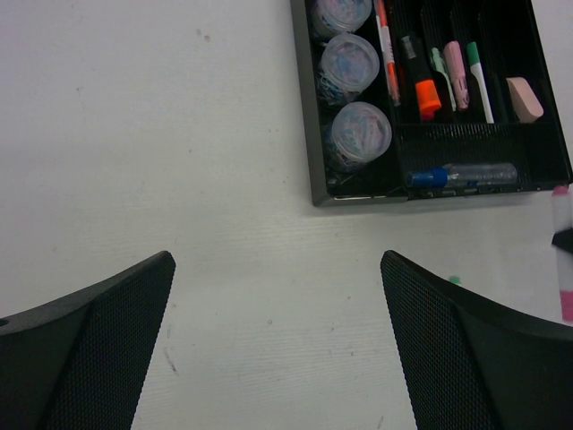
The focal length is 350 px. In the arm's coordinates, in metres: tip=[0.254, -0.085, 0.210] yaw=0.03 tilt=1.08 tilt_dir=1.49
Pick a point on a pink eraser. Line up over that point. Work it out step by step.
Pink eraser: pixel (528, 107)
Spot straight below the gripper: (239, 288)
Offset right in the picture ≈ 0.324 m
Offset up in the picture ≈ 0.208 m
Picture right, in the arm's axes = (cos(yaw), sin(yaw)) = (cos(0.03), sin(0.03)) = (1.000, 0.030)
Picture up, in the arm's axes = (-sin(yaw), cos(yaw)) = (-0.030, 1.000)
Move = offset right × picture right + offset up × picture up = 0.324 × (1.000, 0.030) + 0.208 × (-0.030, 1.000) = (0.318, 0.218) m
Target = tip + move = (0.254, -0.085) + (0.318, 0.218) = (0.572, 0.133) m
Length of the move = √(0.318² + 0.218²) = 0.386 m
Lined up before moving (within 0.02 m)? 0.386 ≥ 0.02, so no
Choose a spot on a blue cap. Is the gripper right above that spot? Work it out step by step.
Blue cap: pixel (434, 178)
Spot straight below the gripper: (239, 288)
Offset right in the picture ≈ 0.203 m
Offset up in the picture ≈ 0.117 m
Picture right, in the arm's axes = (cos(yaw), sin(yaw)) = (cos(0.03), sin(0.03)) = (1.000, 0.030)
Picture up, in the arm's axes = (-sin(yaw), cos(yaw)) = (-0.030, 1.000)
Move = offset right × picture right + offset up × picture up = 0.203 × (1.000, 0.030) + 0.117 × (-0.030, 1.000) = (0.199, 0.123) m
Target = tip + move = (0.254, -0.085) + (0.199, 0.123) = (0.453, 0.038) m
Length of the move = √(0.199² + 0.123²) = 0.234 m
Lined up (within 0.02 m)? 0.234 ≥ 0.02, so no
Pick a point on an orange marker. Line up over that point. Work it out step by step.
Orange marker: pixel (380, 27)
Spot straight below the gripper: (239, 288)
Offset right in the picture ≈ 0.157 m
Offset up in the picture ≈ 0.312 m
Picture right, in the arm's axes = (cos(yaw), sin(yaw)) = (cos(0.03), sin(0.03)) = (1.000, 0.030)
Picture up, in the arm's axes = (-sin(yaw), cos(yaw)) = (-0.030, 1.000)
Move = offset right × picture right + offset up × picture up = 0.157 × (1.000, 0.030) + 0.312 × (-0.030, 1.000) = (0.148, 0.317) m
Target = tip + move = (0.254, -0.085) + (0.148, 0.317) = (0.402, 0.232) m
Length of the move = √(0.148² + 0.317²) = 0.350 m
Lined up before moving (within 0.02 m)? 0.350 ≥ 0.02, so no
